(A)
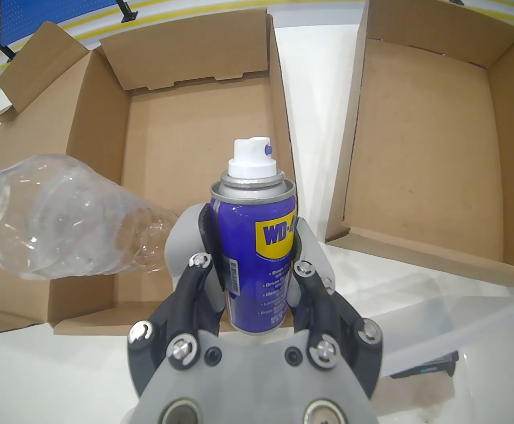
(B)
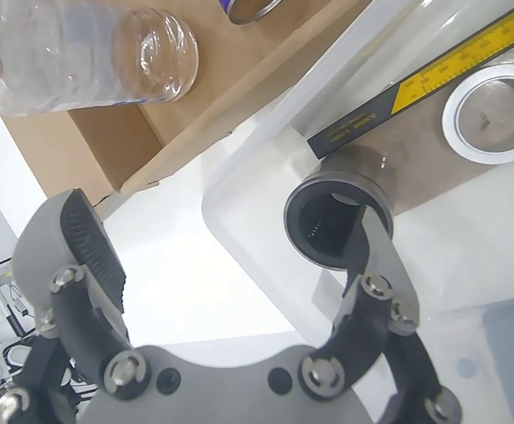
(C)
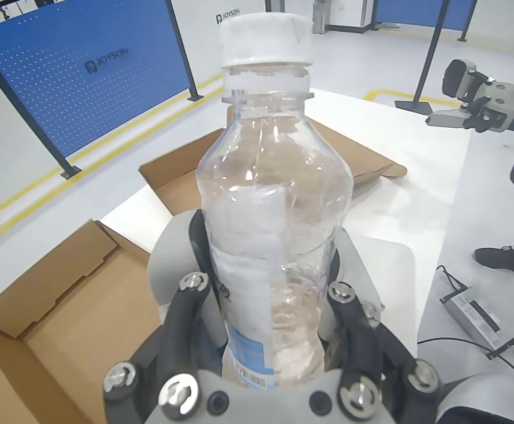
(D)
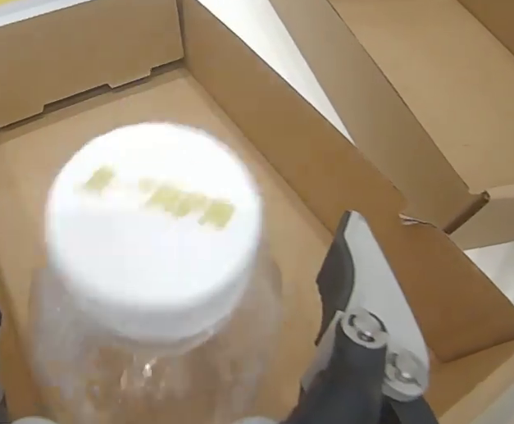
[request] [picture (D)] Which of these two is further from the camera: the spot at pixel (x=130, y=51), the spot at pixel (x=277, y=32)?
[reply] spot at pixel (x=277, y=32)
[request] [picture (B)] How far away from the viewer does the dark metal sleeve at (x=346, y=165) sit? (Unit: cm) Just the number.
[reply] 14.0
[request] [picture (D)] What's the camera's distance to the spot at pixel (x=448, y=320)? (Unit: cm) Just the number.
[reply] 22.3
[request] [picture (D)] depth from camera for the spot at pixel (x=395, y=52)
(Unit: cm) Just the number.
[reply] 39.6
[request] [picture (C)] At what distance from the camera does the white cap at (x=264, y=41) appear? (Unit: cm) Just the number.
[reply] 8.2
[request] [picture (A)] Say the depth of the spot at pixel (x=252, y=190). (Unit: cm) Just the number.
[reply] 9.4
